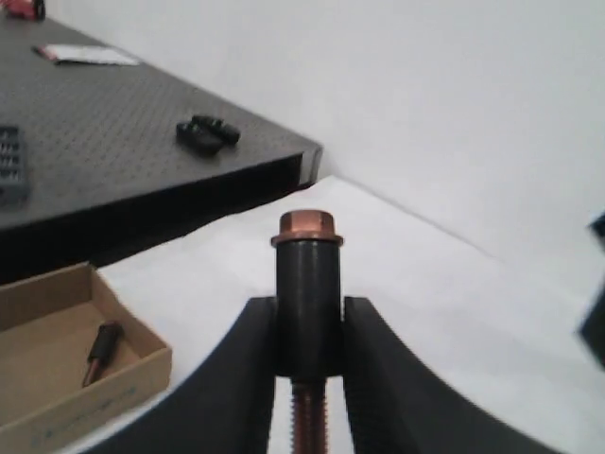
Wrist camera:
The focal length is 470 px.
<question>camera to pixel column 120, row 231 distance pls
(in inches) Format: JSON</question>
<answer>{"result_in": 24.3}</answer>
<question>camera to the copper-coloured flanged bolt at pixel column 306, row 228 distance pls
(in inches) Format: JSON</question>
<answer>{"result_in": 4.8}</answer>
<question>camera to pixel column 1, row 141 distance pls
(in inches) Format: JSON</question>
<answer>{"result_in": 24.1}</answer>
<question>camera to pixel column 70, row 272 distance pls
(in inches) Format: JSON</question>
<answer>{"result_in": 18.6}</answer>
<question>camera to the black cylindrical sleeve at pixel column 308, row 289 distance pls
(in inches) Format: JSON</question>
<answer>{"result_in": 4.6}</answer>
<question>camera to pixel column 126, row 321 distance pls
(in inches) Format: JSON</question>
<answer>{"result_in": 17.8}</answer>
